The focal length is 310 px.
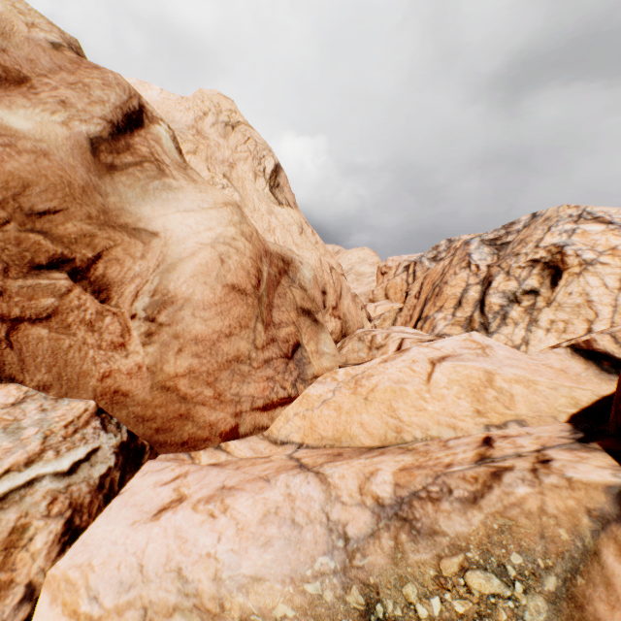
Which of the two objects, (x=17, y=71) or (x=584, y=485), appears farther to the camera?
(x=17, y=71)

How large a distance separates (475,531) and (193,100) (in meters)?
20.7

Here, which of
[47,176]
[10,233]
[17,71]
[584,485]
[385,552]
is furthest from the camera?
[17,71]

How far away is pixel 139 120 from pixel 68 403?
7.60 meters

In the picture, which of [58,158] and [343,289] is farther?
[343,289]

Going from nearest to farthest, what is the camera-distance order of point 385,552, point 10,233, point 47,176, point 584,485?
1. point 584,485
2. point 385,552
3. point 10,233
4. point 47,176

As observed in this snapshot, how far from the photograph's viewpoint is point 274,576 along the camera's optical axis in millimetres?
4758

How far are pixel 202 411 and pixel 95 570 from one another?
366cm

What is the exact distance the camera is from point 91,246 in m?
7.05

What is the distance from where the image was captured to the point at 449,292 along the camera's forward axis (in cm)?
2295

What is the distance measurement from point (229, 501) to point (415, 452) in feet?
12.5

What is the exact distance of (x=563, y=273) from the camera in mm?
17422

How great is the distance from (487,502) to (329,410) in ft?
17.1

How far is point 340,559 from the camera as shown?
4.68 m

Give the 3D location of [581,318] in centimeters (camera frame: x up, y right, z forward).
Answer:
(-43, 1407, 1611)

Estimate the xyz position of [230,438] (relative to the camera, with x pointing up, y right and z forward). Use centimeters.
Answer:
(-366, -229, 890)

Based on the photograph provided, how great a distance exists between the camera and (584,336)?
34.3 feet

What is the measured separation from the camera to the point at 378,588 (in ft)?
14.1

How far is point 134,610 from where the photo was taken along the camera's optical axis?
459cm

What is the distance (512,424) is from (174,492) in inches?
298

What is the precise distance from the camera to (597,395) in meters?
7.02

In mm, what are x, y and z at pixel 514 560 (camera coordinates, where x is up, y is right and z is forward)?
(-3128, 2557, 3887)
